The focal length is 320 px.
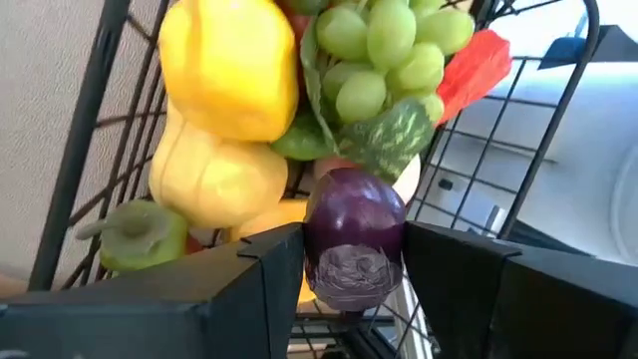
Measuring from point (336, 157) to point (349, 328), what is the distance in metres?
0.221

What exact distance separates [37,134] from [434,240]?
207 mm

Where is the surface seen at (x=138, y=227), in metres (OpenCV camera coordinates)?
(-0.075, 0.019, 0.131)

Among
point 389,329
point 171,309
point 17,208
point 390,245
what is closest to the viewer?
point 171,309

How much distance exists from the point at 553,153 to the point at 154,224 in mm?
666

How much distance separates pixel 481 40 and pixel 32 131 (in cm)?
26.3

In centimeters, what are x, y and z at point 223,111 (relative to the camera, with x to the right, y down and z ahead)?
(-3.5, -2.5, 11.5)

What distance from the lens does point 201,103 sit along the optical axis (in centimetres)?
11.2

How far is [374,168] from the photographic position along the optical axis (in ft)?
0.479

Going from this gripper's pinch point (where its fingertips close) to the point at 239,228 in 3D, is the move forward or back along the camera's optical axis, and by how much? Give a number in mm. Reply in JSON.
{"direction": "forward", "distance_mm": 60}

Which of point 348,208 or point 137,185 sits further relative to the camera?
point 137,185

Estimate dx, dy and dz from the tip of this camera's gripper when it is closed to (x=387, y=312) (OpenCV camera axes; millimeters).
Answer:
(53, 105, 196)

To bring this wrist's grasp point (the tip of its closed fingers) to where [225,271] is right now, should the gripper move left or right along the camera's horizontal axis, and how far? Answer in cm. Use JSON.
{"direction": "left", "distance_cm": 2.5}

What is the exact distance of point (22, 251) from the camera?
0.184m

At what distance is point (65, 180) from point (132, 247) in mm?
47

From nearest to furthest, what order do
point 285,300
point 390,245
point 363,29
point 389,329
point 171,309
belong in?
point 171,309
point 285,300
point 390,245
point 363,29
point 389,329

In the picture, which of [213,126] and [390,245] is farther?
[213,126]

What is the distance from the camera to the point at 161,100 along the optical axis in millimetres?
195

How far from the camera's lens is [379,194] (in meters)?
0.102

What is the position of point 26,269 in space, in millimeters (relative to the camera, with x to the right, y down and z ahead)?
(-173, 51, 188)

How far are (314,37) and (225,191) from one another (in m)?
0.078

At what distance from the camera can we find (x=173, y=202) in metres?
0.151

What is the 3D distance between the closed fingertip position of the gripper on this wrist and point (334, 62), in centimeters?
7.1

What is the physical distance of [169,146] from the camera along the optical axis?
14.8cm

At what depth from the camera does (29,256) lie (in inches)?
7.36

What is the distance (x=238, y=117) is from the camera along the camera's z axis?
11.9cm
